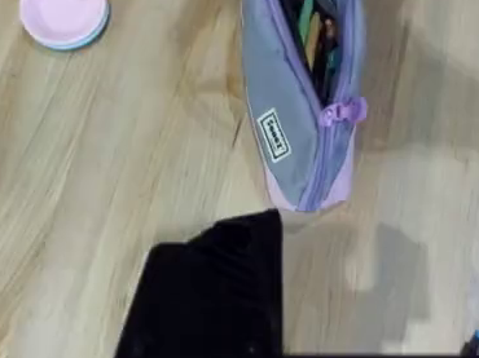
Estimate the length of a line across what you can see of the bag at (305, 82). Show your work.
Actual span ≈ 9.2 cm
Edges: (245, 82), (359, 82)
Span in pixels = 359 − 245 = 114 px
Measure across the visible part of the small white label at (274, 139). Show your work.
Actual span ≈ 4.0 cm
Edges: (264, 112), (282, 158)
Span in pixels = √((282 − 264)² + (158 − 112)²) = 49 px
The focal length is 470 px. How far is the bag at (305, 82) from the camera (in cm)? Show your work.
Depth = focal length × actual span / span in pixels = 470 × 9.2 / 114 = 37.9 cm
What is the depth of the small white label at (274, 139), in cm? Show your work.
Depth = focal length × actual span / span in pixels = 470 × 4.0 / 49 = 38.4 cm
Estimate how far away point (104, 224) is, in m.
0.415
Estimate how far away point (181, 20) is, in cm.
45.3
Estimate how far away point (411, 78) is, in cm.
44.6
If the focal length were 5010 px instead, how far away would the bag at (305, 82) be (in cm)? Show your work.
Depth = focal length × actual span / span in pixels = 5010 × 9.2 / 114 = 404.3 cm
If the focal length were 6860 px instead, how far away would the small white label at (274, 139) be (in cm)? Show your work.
Depth = focal length × actual span / span in pixels = 6860 × 4.0 / 49 = 560.0 cm
